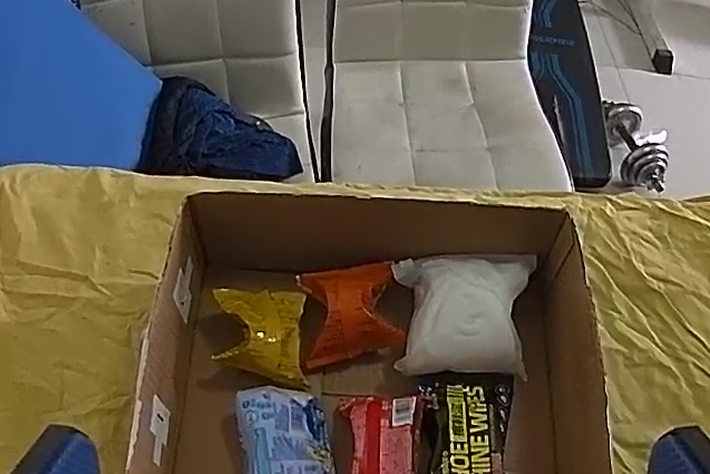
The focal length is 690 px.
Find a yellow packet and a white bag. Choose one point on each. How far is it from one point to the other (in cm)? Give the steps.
Yellow packet: pixel (263, 331), depth ≈ 55.2 cm
White bag: pixel (469, 318), depth ≈ 55.5 cm
Offset across the image ≈ 16.9 cm
Depth offset = 55.5 - 55.2 = 0.3 cm
Distance = √(offset across the image² + depth offset²) = √(16.9² + 0.3²) = 16.9 cm
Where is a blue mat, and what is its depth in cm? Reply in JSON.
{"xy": [10, 67], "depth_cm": 76.0}
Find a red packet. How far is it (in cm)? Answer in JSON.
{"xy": [380, 448], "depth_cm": 50.9}
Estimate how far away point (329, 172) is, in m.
1.142
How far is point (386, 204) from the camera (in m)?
0.568
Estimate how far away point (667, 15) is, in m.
2.244
